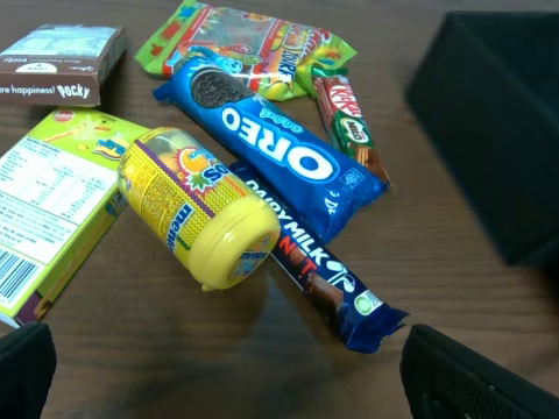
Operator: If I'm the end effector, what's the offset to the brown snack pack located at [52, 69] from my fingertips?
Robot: Left 11 cm, then up 5 cm, then forward 19 cm.
